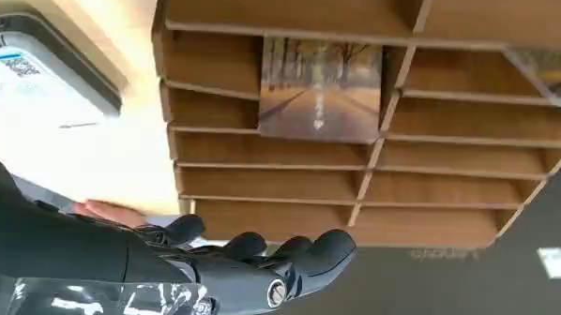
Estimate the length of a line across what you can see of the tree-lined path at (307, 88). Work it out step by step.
True span: about 5.4 cm
Edges: (261, 85), (380, 94)
Apparent span = sqrt((380 - 261)^2 + (94 - 85)^2) = 119 px
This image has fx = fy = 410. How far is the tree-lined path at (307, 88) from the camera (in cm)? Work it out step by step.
Depth = focal length * true span / apparent span = 410 * 5.4 / 119 = 18.6 cm
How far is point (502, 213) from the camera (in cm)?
25.1
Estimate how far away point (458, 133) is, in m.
0.198
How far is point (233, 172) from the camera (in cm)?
23.0
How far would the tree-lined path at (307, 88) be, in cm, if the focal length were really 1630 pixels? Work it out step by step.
Depth = focal length * true span / apparent span = 1630 * 5.4 / 119 = 74.0 cm
